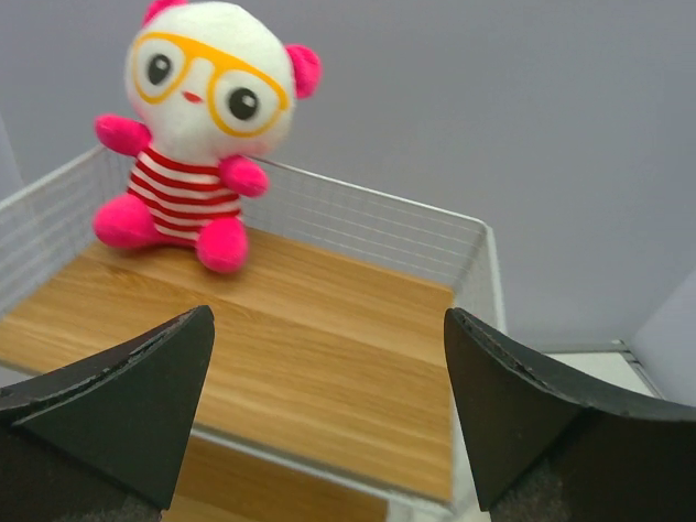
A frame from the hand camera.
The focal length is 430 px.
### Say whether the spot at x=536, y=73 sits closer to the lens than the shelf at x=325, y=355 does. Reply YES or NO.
NO

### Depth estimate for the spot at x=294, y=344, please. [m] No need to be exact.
About 0.30 m

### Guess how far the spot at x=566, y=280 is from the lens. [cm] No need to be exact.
About 86 cm

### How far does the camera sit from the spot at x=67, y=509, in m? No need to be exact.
About 0.07 m

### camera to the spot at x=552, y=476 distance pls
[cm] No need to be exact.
About 7 cm

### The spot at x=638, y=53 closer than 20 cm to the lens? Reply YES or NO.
NO

